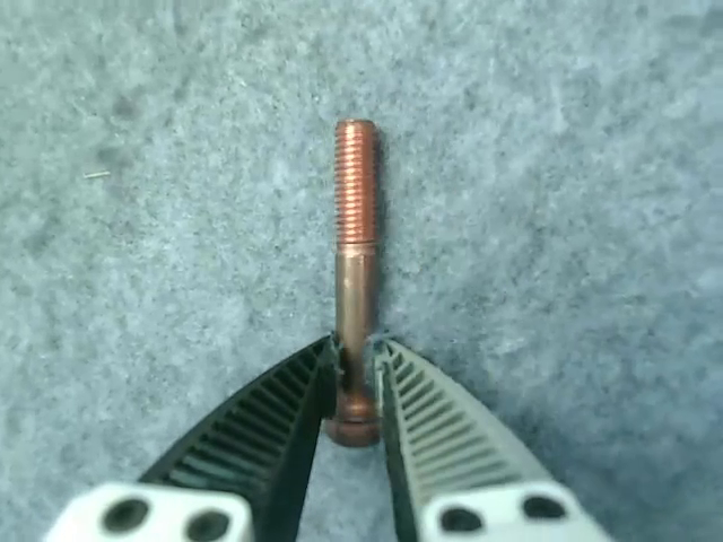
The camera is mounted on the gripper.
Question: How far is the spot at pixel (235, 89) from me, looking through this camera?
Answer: 123 mm

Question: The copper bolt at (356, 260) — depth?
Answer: 117 mm

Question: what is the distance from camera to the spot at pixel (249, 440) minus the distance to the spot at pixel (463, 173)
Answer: -27 mm

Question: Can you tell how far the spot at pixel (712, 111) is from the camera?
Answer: 105 mm

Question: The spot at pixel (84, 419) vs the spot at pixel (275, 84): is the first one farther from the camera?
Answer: yes

